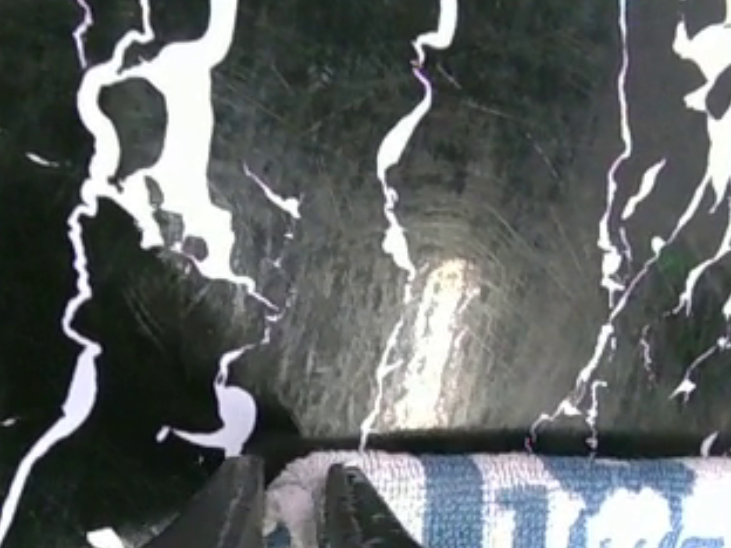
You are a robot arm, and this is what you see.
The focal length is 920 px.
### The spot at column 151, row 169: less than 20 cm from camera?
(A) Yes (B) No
(A)

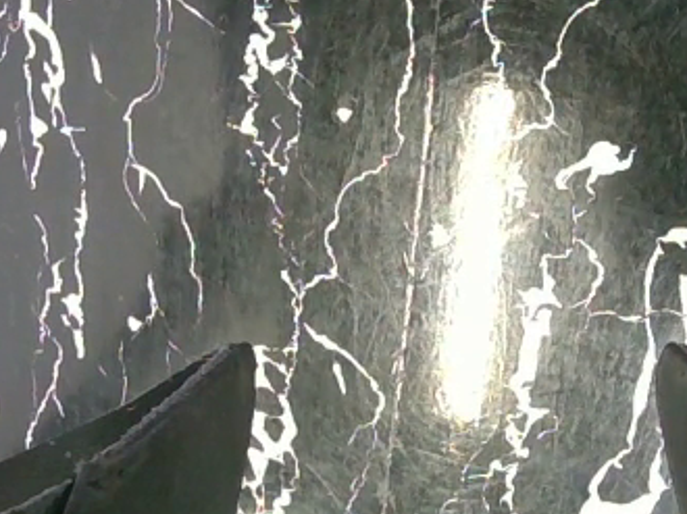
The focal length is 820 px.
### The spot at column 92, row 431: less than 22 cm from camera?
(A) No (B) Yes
(B)

